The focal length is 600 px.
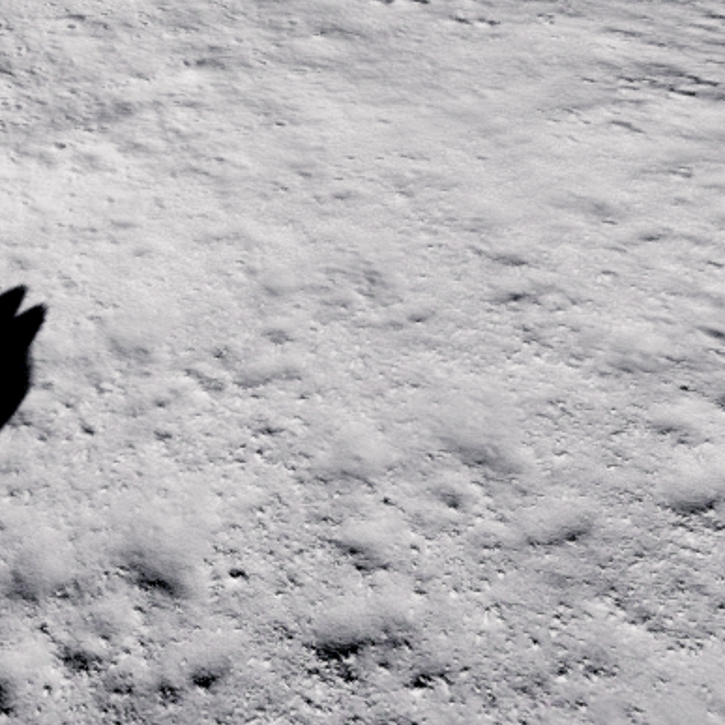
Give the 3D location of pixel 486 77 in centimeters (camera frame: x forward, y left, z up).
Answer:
(1544, -313, 729)

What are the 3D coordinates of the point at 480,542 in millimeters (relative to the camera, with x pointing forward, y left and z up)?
(6907, -1323, -2042)

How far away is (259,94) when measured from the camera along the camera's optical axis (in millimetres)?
15586

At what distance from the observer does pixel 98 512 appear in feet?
25.3

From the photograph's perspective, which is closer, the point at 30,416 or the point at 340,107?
the point at 30,416

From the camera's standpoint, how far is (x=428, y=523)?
7.15 m

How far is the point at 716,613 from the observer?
6.02 metres

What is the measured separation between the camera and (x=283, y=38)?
702 inches

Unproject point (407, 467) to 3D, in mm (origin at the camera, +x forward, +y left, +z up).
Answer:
(7717, -556, -1341)

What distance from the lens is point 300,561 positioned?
6.97 metres

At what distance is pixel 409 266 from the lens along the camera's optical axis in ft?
35.0

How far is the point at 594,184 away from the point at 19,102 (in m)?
14.8

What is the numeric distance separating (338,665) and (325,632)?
1.24 ft

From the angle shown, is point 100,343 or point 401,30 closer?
point 100,343

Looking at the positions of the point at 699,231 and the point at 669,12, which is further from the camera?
the point at 669,12

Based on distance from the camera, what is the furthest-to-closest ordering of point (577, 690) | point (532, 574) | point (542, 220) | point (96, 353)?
point (542, 220) > point (96, 353) > point (532, 574) > point (577, 690)

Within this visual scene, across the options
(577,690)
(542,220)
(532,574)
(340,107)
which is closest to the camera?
(577,690)

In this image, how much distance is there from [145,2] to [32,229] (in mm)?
11766

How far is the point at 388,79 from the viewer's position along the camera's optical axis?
51.5ft

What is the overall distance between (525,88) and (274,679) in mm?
14188

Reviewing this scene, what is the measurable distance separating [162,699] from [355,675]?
198 cm

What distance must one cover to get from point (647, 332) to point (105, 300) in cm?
910

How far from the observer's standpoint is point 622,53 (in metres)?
15.8
